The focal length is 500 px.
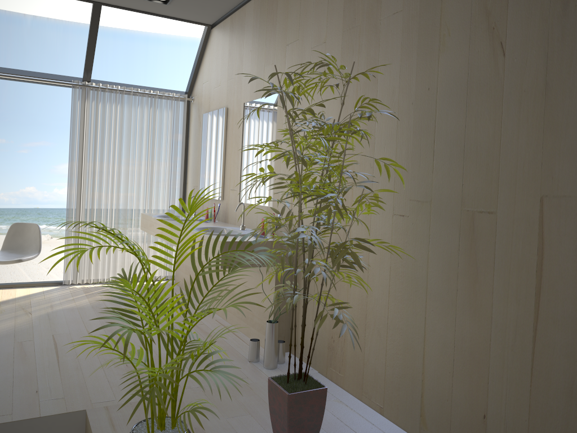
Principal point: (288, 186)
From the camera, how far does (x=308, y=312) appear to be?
3248 mm

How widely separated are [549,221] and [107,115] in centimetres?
454

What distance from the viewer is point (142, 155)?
17.8 feet

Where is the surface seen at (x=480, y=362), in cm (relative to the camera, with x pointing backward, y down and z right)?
(-204, 72, 79)

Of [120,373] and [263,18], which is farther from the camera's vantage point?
[263,18]

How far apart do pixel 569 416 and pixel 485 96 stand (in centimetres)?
123

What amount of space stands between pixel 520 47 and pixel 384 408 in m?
1.83

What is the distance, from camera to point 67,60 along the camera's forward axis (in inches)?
567

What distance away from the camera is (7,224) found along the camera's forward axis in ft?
45.5

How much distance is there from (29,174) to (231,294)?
12.2m

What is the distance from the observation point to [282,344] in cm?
322

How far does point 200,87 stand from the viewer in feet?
17.7

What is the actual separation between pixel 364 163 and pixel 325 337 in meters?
1.11

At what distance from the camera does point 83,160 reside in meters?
5.14

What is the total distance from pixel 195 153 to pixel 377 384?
353 cm

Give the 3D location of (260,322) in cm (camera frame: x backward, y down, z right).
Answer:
(-356, 97, -20)

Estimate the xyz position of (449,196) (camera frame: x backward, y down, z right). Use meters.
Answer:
(-2.22, 0.04, 0.72)

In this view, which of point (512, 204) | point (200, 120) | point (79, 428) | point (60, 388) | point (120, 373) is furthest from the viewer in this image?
point (200, 120)

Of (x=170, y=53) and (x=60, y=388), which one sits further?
(x=170, y=53)

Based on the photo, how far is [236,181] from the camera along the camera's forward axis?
14.4ft

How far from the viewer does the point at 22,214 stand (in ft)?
46.1

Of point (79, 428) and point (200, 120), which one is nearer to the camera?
point (79, 428)

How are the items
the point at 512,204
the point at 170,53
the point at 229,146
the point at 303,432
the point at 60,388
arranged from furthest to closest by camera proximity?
the point at 170,53 > the point at 229,146 > the point at 60,388 > the point at 303,432 > the point at 512,204
